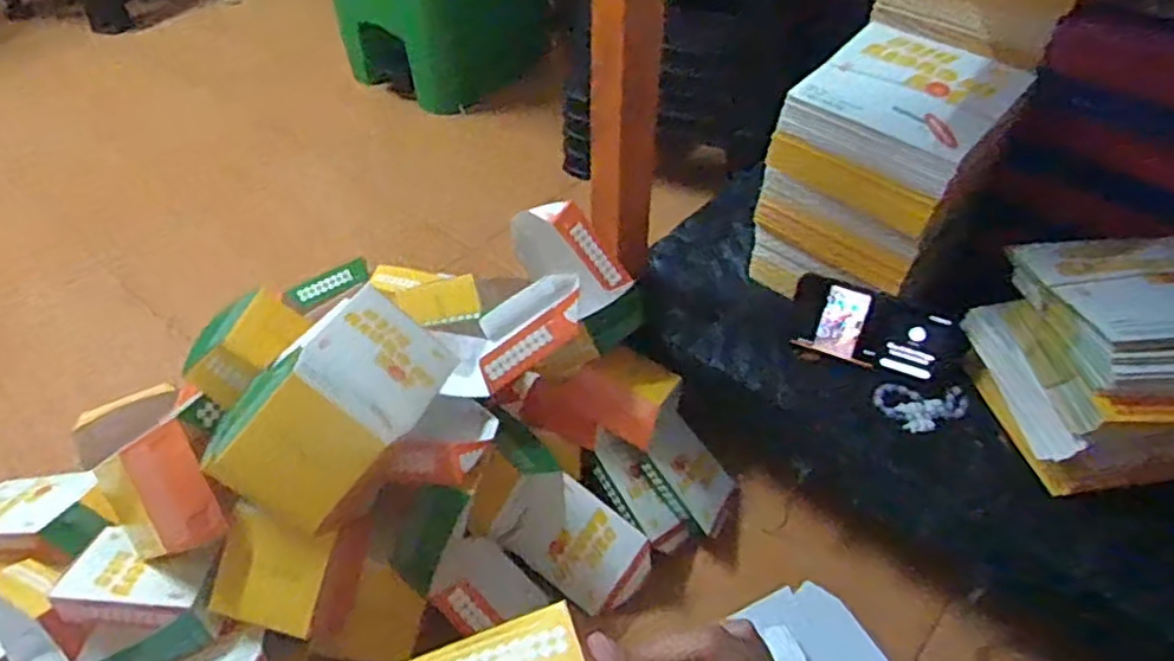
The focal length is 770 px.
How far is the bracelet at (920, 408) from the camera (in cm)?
77.0
